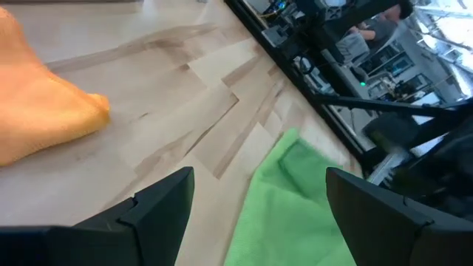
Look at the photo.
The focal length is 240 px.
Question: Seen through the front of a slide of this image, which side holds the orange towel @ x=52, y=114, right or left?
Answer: left

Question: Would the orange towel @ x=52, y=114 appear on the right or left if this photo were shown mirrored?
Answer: right

